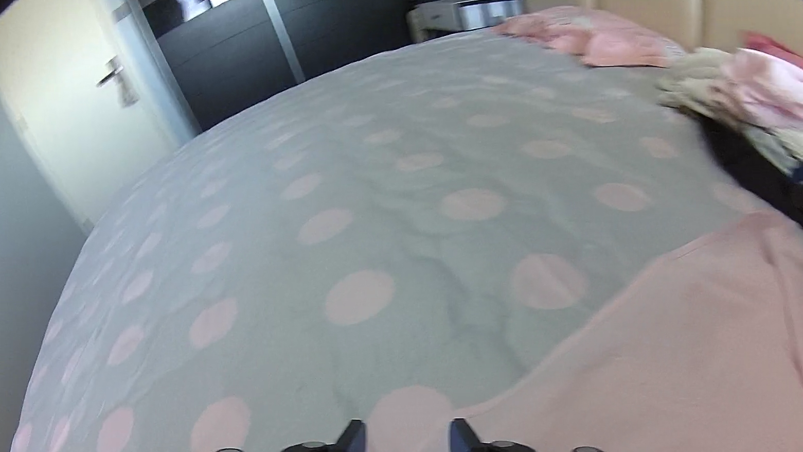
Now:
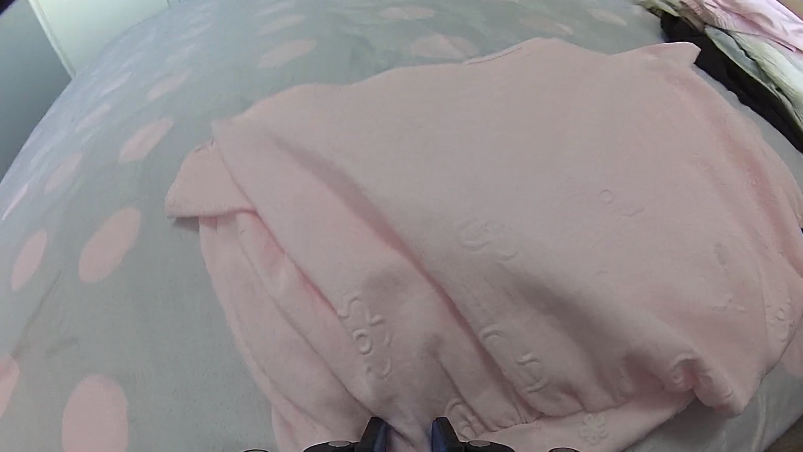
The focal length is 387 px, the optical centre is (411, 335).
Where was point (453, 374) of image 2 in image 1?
out of view
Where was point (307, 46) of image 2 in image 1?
[378, 276]
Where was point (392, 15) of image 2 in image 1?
[456, 206]
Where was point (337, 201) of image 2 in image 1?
out of view
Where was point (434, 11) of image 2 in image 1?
[500, 193]
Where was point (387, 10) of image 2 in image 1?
[445, 196]
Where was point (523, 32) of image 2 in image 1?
[607, 216]
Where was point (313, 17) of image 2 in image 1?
[359, 211]
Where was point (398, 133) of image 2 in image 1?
out of view
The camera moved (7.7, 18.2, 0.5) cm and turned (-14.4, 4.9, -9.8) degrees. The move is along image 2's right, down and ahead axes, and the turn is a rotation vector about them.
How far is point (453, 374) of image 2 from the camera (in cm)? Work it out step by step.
In image 1: out of view, so can't triangulate
Estimated depth ≈ 14.8 cm
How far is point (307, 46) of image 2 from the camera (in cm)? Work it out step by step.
In image 1: (378, 276)
Lens distortion: too large to triangulate
Estimated depth ≈ 35.0 cm
